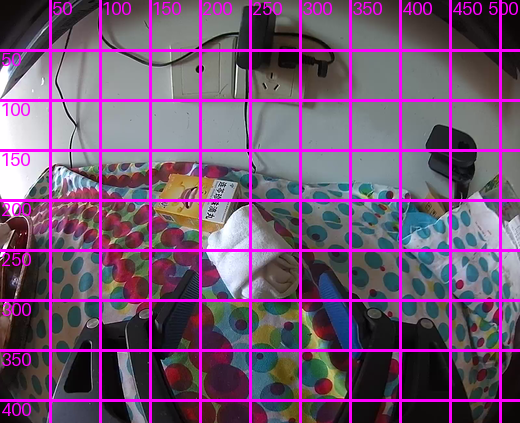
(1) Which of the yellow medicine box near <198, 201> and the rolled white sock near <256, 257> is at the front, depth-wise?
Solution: the rolled white sock
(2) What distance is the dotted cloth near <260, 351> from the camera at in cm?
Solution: around 13.1 cm
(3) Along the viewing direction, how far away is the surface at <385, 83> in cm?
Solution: around 16.7 cm
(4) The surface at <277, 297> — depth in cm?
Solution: around 13.4 cm
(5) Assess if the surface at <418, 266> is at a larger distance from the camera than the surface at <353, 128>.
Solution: nope
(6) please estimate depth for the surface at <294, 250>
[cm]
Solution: around 18.2 cm
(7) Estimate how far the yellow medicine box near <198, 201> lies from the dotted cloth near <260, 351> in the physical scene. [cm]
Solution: around 15.1 cm
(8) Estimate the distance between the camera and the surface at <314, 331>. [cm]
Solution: around 14.0 cm
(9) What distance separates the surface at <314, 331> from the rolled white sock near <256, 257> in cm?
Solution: around 8.0 cm
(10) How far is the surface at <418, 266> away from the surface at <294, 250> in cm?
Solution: around 17.1 cm
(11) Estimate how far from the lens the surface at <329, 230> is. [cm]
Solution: around 22.6 cm
